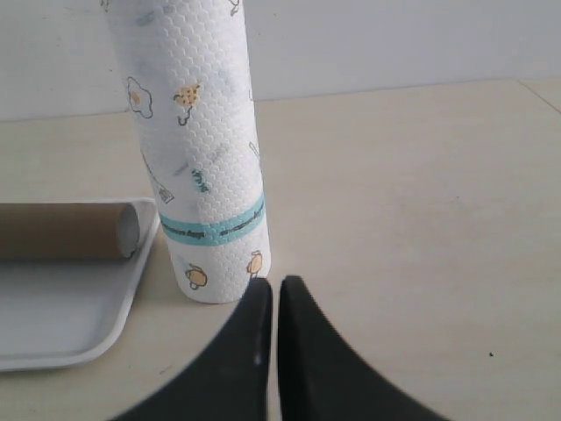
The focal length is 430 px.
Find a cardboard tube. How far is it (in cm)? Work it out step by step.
Position in the image: (38, 231)
Edges: (70, 203), (70, 260)
Span in the image = 260 - 203 = 57 px
Physical span: about 5.0 cm
Distance = focal length * physical span / span in the image = 430 * 5.0 / 57 = 37.7 cm
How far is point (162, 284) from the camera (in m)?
0.371
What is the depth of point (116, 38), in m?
0.243
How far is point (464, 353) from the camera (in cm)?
29.5
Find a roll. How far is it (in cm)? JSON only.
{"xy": [180, 48], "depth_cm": 23.6}
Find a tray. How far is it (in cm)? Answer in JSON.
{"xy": [63, 310], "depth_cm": 35.4}
